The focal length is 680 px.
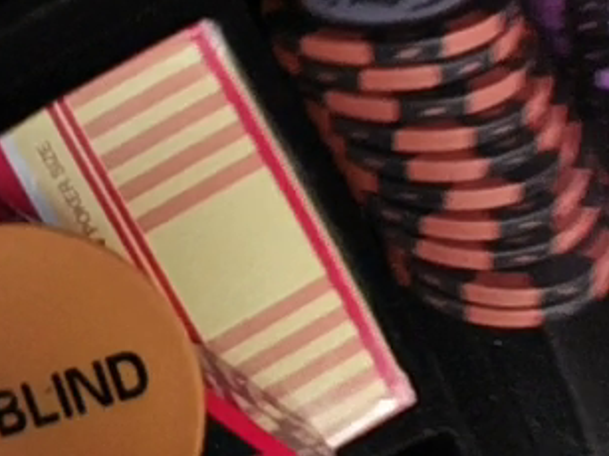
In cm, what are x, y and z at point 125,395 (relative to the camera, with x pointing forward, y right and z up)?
(7.8, -2.2, -2.0)

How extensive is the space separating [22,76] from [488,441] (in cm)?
10.3

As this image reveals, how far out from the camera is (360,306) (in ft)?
0.324

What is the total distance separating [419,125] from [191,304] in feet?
0.131

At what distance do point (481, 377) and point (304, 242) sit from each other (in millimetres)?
48

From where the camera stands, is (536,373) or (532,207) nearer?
(532,207)

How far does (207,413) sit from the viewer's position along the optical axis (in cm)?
8.4

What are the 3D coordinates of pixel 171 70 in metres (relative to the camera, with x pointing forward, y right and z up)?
(0.093, -0.019, 0.023)

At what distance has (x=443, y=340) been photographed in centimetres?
10.5

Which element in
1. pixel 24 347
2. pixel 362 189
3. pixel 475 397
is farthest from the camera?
pixel 475 397

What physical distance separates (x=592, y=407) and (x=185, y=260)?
8.8 cm

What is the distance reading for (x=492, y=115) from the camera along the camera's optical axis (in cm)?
8.9

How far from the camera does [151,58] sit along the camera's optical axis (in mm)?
93

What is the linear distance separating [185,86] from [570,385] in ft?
0.304

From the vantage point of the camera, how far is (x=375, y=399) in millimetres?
99

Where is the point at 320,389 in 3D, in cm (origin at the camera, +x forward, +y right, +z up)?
(9.7, 0.3, -2.4)

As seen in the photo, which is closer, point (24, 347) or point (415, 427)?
point (24, 347)

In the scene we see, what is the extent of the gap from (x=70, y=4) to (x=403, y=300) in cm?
6.4

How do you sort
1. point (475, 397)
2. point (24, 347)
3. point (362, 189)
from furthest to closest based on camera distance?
1. point (475, 397)
2. point (362, 189)
3. point (24, 347)

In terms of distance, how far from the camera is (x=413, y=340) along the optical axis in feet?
0.334

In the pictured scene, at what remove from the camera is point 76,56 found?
0.298ft

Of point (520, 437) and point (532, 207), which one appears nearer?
point (532, 207)

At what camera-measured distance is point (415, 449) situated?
4.14 inches
